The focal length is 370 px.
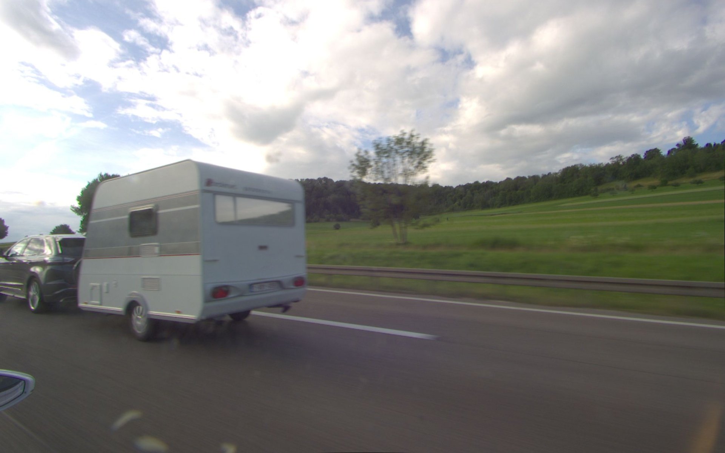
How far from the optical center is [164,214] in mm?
5185

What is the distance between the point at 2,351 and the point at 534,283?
1025cm

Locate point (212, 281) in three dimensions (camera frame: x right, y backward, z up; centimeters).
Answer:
(-186, -459, -57)

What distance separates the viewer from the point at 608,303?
9.10m

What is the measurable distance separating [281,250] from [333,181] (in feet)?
5.17

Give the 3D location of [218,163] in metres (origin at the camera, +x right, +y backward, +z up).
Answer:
(-1.79, -4.59, 0.83)

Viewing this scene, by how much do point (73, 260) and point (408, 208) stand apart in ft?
91.2

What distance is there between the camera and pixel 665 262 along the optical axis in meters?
14.0

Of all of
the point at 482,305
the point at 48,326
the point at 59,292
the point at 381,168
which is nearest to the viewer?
the point at 48,326

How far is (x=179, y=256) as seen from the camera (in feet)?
16.4

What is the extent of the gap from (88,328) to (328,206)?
477 cm

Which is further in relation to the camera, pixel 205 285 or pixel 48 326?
pixel 48 326

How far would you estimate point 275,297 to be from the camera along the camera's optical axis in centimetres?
430

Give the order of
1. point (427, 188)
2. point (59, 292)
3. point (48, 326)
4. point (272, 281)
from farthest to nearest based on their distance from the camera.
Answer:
point (427, 188) > point (59, 292) > point (48, 326) > point (272, 281)

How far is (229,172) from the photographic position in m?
4.47

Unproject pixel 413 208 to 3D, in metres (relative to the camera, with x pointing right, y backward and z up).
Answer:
(4.28, -31.55, 2.03)

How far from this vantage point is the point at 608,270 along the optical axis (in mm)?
13839

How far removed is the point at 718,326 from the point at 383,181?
27.3m

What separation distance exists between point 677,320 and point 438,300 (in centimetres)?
497

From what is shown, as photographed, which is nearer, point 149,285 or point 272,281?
point 272,281

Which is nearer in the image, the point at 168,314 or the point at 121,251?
the point at 168,314

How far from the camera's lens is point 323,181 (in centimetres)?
537

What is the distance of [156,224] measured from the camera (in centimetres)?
533
